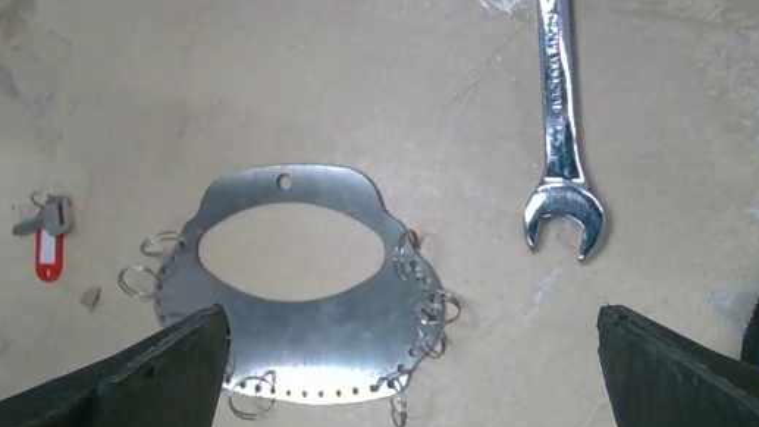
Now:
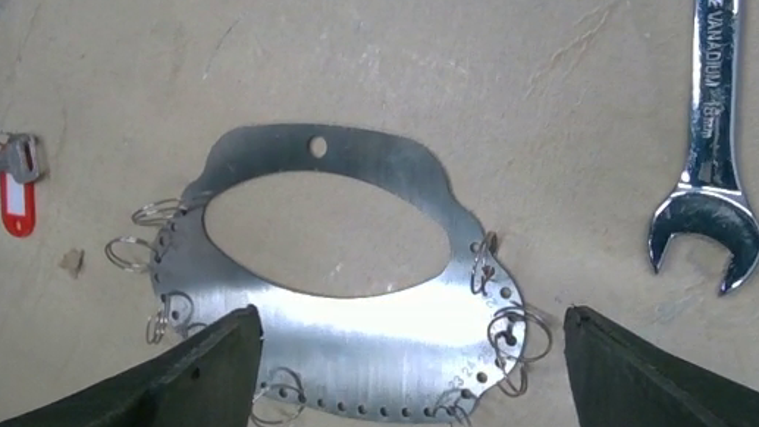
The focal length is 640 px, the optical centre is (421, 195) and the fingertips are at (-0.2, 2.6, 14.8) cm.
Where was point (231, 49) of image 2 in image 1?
[221, 116]
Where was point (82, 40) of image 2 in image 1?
[109, 120]
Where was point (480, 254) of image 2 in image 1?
[406, 252]
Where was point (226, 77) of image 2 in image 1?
[218, 137]
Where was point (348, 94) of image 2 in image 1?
[307, 141]
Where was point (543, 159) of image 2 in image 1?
[448, 174]
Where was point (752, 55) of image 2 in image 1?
[584, 84]
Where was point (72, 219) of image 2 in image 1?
[93, 262]
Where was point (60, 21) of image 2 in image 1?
[94, 107]
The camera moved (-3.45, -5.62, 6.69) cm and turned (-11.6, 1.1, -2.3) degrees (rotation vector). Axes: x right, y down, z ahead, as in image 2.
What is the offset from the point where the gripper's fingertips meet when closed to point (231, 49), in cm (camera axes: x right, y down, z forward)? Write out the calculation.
In image 1: (221, 116)
Lens distortion: small
Without the rotation = (221, 116) rotated by (11.6, -1.1, 2.3) degrees = (203, -31)
Shift in y = -31 − 49 = -80 px
Pixels from centre = -31 − 195 = -226 px
Depth = (focal length × move down − pixels from centre × move ahead) / shift = (640 × (-5.62) − (-226) × 6.69) / (-80) = (-3596.8 − (-1511.94)) / (-80) = -2084.86 / (-80) = 26.1 cm
Right of the camera = (x − centre x) × depth / focal length = (231 − 421) × 26.1 / 640 = -7.7 cm
Down from the camera = (y − centre y) × depth / focal length = (49 − 195) × 26.1 / 640 = -6.0 cm
From the fingertips = (right, down, depth) − fingertips = (-7.7, -6.0, 26.1) − (-0.2, 2.6, 14.8) = (-7.5, -8.6, 11.3) cm
Between the fingers? no
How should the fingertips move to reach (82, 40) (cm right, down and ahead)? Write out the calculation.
In image 1: (109, 120)
Lens distortion: small
Without the rotation = (109, 120) rotated by (11.6, -1.1, 2.3) degrees = (84, -32)
Shift in y = -32 − 40 = -72 px
Pixels from centre = -32 − 195 = -227 px
Depth = (focal length × move down − pixels from centre × move ahead) / shift = (640 × (-5.62) − (-227) × 6.69) / (-72) = (-3596.8 − (-1518.63)) / (-72) = -2078.17 / (-72) = 28.9 cm
Right of the camera ≈ -15.5 cm
Down from the camera ≈ -7.1 cm
From the fingertips = (right, down, depth) − fingertips = (-15.5, -7.1, 28.9) − (-0.2, 2.6, 14.8) = (-15.3, -9.7, 14.1) cm
Between the fingers? no
